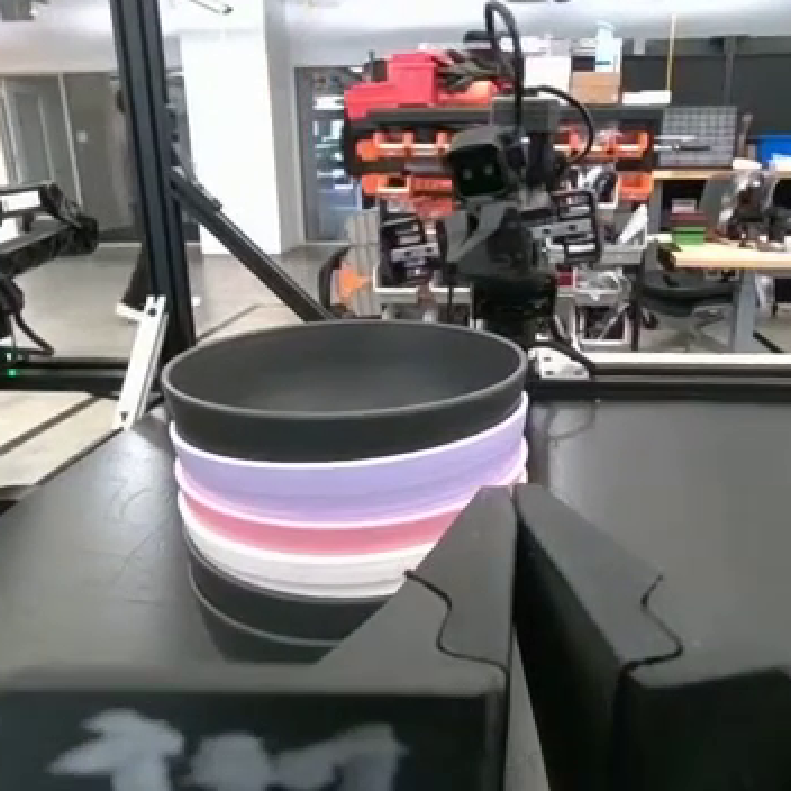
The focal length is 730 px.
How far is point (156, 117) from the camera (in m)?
0.713
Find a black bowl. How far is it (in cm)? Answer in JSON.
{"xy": [322, 389], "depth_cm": 36.9}
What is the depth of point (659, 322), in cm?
323.0
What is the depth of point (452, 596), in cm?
6.9
